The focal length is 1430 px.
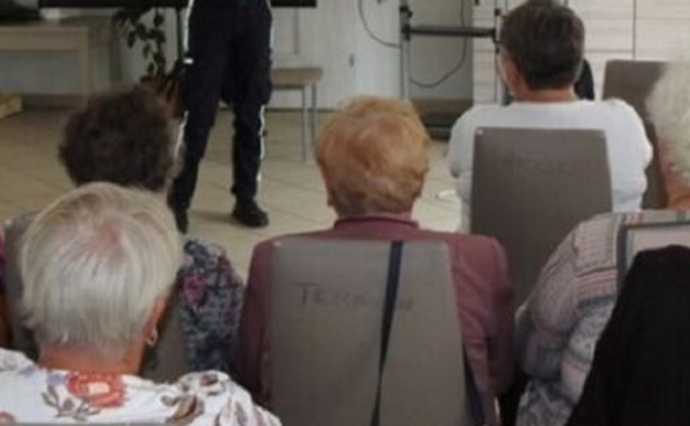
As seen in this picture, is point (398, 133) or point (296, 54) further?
point (296, 54)

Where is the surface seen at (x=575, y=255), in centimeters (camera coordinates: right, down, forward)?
(36, 6, 234)

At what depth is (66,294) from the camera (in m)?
1.81

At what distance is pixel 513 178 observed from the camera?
3.40 m

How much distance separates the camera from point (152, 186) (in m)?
2.80

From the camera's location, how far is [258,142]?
5.89m

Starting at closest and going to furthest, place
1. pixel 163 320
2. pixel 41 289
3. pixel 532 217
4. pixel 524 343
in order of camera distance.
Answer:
pixel 41 289 < pixel 163 320 < pixel 524 343 < pixel 532 217

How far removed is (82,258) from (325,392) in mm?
760

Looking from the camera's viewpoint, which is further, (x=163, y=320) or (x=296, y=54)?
(x=296, y=54)

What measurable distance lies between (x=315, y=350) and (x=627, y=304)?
0.58 m

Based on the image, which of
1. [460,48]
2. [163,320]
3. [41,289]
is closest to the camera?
[41,289]

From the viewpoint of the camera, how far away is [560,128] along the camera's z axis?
3461mm

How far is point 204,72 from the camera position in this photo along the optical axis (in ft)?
18.9

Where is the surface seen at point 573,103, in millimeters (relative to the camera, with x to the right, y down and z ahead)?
(546, -266, 3547)

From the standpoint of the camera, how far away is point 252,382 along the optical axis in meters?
2.58

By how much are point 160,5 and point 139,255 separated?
5.98m

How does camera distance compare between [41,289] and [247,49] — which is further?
[247,49]

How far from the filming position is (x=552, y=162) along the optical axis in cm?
335

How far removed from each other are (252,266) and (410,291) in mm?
284

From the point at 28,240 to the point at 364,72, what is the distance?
6.55 metres

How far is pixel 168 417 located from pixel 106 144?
3.56 ft

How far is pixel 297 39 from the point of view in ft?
27.3

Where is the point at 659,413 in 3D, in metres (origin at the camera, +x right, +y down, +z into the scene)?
(0.44, 0.28, 2.12)
